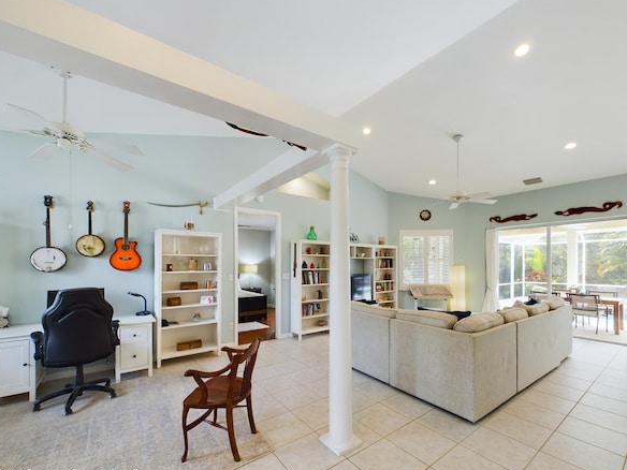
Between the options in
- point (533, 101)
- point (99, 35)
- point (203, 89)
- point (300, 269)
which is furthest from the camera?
point (300, 269)

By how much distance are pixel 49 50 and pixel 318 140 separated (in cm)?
141

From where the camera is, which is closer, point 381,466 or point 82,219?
point 381,466

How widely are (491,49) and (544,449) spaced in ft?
10.9

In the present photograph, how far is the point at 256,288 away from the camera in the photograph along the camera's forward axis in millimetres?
8640

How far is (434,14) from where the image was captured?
231cm

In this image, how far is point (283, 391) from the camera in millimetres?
3179

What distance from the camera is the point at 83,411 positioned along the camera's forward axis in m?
2.78

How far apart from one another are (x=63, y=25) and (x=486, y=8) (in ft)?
8.89

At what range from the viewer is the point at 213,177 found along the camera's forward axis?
15.4 ft

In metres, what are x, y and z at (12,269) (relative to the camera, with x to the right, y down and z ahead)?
(-3.42, 0.40, 3.37)

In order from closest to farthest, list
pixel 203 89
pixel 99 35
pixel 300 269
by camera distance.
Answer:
pixel 99 35
pixel 203 89
pixel 300 269

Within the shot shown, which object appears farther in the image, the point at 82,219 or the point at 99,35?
the point at 82,219

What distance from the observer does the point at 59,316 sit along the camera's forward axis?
277cm

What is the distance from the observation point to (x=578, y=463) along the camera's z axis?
199 cm

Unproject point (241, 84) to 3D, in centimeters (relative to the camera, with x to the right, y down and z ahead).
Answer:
(-40, -83, 164)

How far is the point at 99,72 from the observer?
1347 mm

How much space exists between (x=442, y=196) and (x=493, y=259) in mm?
1773

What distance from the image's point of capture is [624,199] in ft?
15.8

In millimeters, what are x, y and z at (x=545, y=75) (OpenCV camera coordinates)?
(2261, -1547, 2830)

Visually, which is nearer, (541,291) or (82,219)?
(82,219)

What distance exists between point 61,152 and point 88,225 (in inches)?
36.4

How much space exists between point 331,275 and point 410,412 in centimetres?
161
